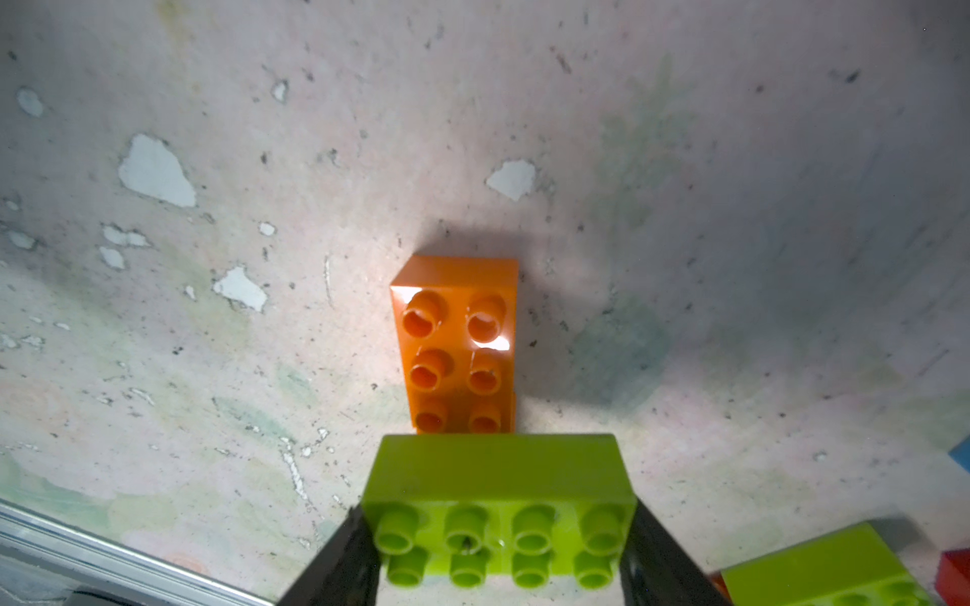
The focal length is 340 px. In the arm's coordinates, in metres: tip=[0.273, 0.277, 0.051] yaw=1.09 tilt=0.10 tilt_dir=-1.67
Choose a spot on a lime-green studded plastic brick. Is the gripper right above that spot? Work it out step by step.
Lime-green studded plastic brick: at (499, 473)
Spot straight below the gripper: (492, 507)
Gap right in the image ≈ 0.003 m
Gap up in the image ≈ 0.025 m
Image right, in the arm's axes = (cos(yaw), sin(yaw)) = (cos(1.09), sin(1.09)) = (0.462, 0.887)
Image up, in the arm's axes = (-sin(yaw), cos(yaw)) = (-0.887, 0.462)
Move = gap right * image right + gap up * image up = 0.003 * (0.462, 0.887) + 0.025 * (-0.887, 0.462) = (-0.021, 0.014) m
Goal = tip + move = (0.273, 0.277) + (-0.021, 0.014) = (0.252, 0.291) m
Distance to move = sqrt((-0.021)^2 + 0.014^2) = 0.025 m
Lined up (within 0.02 m)? 0.025 >= 0.02, so no
